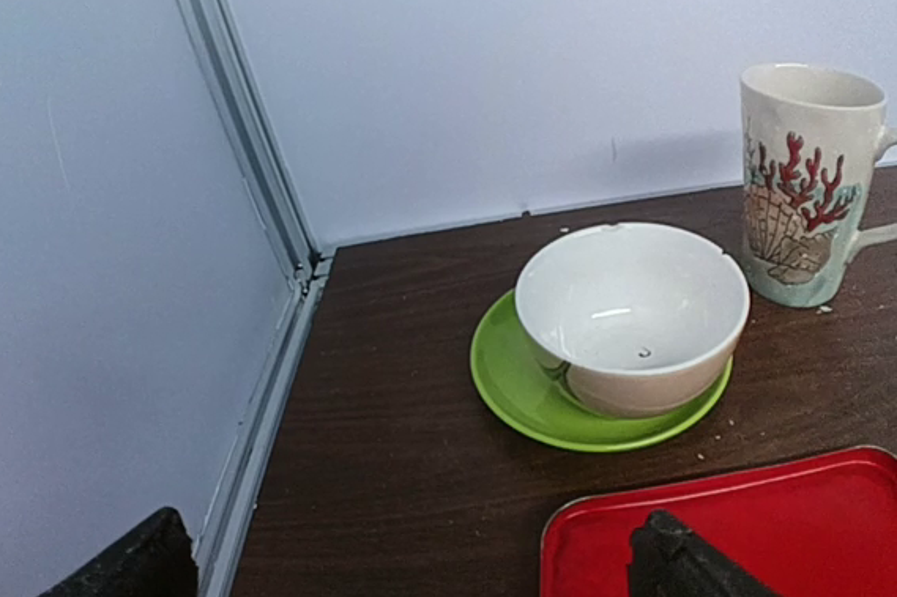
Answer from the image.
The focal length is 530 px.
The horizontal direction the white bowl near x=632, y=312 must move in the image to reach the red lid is right.
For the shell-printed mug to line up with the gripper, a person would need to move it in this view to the left.
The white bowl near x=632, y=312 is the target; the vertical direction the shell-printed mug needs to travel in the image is down.
